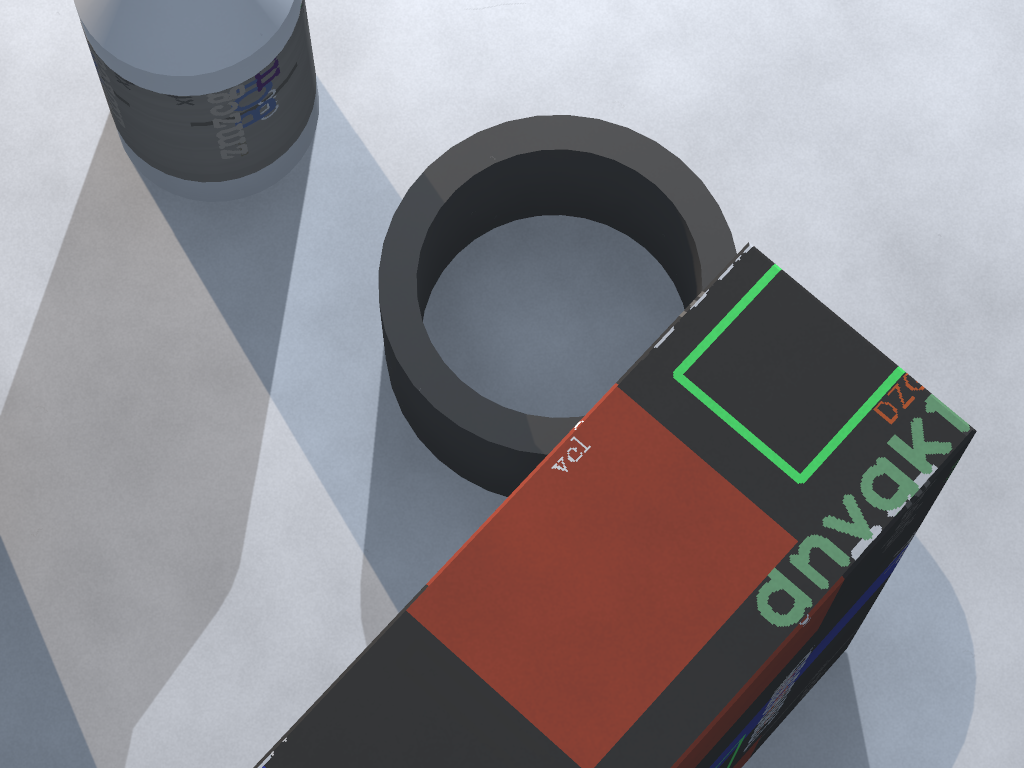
The surface at (x=166, y=12) closer than 140 centimetres to the lens?
a. No b. Yes
Answer: b
Given the surface at (x=880, y=414) and the surface at (x=858, y=617), return the one farther from the camera.
a. the surface at (x=858, y=617) b. the surface at (x=880, y=414)
Answer: a
Which is nearer in depth, the surface at (x=421, y=729) or the surface at (x=463, y=144)?
a. the surface at (x=421, y=729) b. the surface at (x=463, y=144)
Answer: a
